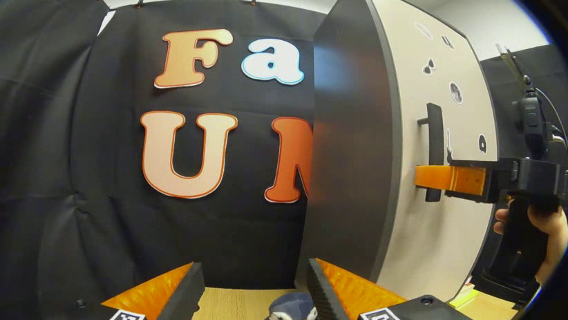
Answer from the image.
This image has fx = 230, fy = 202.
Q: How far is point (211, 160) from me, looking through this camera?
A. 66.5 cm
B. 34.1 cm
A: A. 66.5 cm
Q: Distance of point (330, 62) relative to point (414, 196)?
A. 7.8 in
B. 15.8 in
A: B. 15.8 in
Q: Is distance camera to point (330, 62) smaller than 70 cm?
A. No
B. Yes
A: B. Yes
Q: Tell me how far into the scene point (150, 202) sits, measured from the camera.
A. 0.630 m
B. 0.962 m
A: A. 0.630 m
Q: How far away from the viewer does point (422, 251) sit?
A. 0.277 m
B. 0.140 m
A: A. 0.277 m
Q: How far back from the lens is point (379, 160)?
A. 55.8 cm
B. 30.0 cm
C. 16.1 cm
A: B. 30.0 cm
